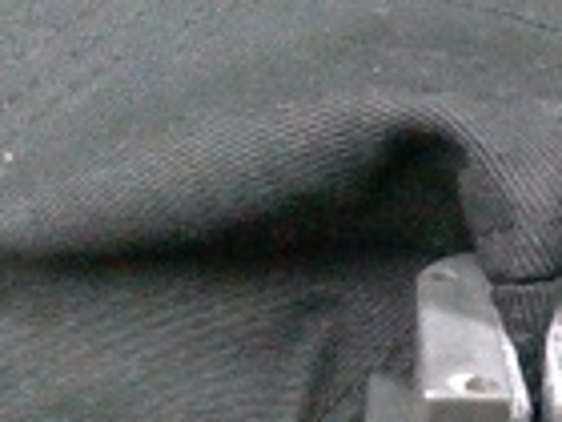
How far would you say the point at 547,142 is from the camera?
0.290ft

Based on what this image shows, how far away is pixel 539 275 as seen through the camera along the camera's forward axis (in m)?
0.09

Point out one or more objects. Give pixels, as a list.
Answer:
- black hat (371,138)

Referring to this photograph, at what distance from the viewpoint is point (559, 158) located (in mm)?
88

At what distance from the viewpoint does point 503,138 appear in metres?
0.09

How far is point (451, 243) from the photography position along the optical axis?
101 mm

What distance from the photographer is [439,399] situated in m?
0.07

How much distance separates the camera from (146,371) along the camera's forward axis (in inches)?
3.96
